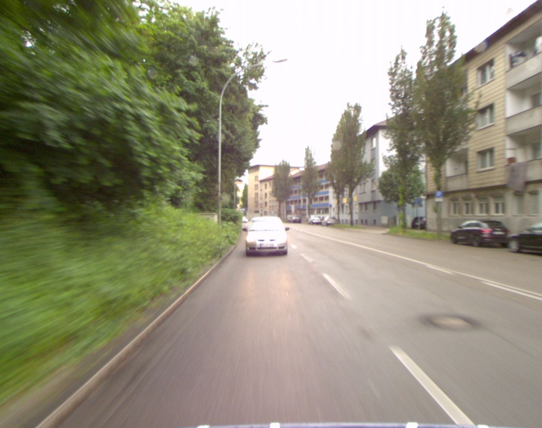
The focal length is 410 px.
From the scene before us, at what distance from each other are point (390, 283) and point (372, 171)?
3905cm

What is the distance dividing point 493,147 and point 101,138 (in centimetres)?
2609

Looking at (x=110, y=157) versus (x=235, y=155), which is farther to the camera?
(x=235, y=155)

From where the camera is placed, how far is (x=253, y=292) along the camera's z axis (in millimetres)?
8873

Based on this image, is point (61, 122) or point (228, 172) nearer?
point (61, 122)

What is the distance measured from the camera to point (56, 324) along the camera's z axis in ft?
13.4

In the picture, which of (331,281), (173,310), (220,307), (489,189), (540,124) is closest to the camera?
(173,310)

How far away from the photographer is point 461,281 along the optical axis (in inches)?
418

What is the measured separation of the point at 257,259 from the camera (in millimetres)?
15699

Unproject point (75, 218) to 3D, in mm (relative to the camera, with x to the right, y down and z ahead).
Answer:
(-4418, 109, 9253)

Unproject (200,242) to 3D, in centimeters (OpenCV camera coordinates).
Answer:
(-219, 89, 1265)

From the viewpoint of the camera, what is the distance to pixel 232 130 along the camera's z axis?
119 ft

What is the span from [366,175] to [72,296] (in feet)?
148

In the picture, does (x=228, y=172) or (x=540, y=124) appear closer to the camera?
(x=540, y=124)

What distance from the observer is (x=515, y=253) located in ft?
56.4

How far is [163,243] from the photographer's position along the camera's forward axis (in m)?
9.83

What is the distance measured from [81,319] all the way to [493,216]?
28.2 metres

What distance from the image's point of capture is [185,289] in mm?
8694

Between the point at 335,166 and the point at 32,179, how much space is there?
51.0 meters

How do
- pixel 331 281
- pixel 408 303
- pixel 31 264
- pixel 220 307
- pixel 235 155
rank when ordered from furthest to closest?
pixel 235 155, pixel 331 281, pixel 408 303, pixel 220 307, pixel 31 264

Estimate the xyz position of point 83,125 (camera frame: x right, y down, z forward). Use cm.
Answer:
(-365, -172, 800)

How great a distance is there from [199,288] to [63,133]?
14.0 ft

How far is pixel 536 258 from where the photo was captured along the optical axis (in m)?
16.2
